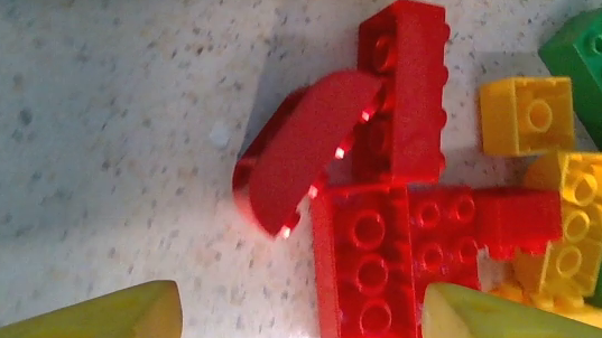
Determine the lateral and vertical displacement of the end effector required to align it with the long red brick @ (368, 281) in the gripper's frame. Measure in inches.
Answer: 1.0 inches right; 1.6 inches down.
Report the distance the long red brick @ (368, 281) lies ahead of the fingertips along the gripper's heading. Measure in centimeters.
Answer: Approx. 5.0 centimeters.
